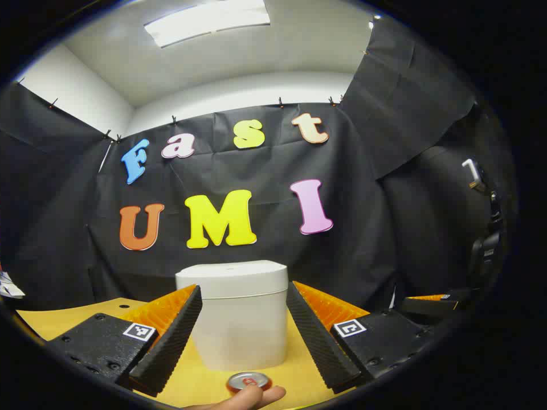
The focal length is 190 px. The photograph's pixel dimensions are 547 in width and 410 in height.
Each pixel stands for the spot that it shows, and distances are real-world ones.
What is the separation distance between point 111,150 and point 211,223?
0.98m

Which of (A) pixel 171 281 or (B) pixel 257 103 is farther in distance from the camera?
(B) pixel 257 103

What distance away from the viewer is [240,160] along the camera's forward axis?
906 millimetres

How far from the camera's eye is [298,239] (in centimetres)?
74.1

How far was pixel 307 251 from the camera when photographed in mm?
733

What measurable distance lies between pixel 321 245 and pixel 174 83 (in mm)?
2037

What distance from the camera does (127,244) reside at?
671 millimetres

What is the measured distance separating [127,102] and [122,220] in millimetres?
1639

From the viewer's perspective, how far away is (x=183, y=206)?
2.588 ft

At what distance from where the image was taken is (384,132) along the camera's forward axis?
0.72 metres

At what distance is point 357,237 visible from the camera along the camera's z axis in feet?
2.43

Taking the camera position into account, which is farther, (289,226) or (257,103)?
(257,103)

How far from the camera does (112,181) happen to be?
772mm

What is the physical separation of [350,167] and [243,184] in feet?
1.78

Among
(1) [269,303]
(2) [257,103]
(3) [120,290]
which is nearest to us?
(1) [269,303]

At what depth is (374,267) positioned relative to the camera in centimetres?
68.6

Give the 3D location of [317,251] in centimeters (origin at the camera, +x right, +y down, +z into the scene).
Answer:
(19.4, 22.1, 73.9)

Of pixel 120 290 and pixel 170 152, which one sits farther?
pixel 170 152

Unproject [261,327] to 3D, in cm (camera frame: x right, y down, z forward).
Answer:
(-0.8, 20.5, 21.2)

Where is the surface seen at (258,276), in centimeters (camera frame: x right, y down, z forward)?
(-1.8, 11.0, 23.0)

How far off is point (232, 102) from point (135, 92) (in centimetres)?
121.4

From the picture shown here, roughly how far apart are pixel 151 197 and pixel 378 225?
1135mm

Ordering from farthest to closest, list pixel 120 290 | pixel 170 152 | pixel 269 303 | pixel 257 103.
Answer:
pixel 257 103 > pixel 170 152 > pixel 120 290 > pixel 269 303
